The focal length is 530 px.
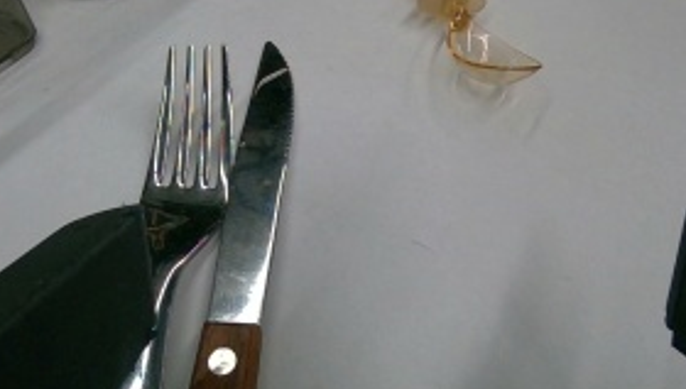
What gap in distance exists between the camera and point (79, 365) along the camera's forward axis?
0.222 ft

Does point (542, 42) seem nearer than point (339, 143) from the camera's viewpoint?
No

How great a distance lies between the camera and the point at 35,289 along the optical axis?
0.203ft

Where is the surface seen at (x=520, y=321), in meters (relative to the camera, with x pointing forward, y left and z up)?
(0.133, -0.045, -0.032)

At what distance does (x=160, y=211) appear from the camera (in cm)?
14.3

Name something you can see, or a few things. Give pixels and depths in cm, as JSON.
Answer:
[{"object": "knife", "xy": [248, 199], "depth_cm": 14.5}, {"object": "fork", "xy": [180, 152], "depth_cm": 15.7}]

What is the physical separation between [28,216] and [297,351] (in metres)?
0.082

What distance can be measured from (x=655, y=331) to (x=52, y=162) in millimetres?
171

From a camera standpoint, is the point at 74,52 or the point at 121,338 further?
the point at 74,52

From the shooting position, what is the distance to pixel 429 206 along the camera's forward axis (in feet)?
0.500

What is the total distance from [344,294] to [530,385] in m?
0.049

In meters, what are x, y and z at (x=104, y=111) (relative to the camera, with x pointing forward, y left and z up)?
(0.168, 0.074, 0.026)

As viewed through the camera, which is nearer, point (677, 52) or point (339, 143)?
point (339, 143)

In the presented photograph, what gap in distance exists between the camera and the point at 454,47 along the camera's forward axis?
0.189 metres

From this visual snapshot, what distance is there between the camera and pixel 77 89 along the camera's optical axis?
0.173m

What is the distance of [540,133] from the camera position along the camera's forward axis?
17.2 cm

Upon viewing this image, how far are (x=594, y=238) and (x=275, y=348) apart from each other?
0.093 metres

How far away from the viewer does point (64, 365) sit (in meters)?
0.065
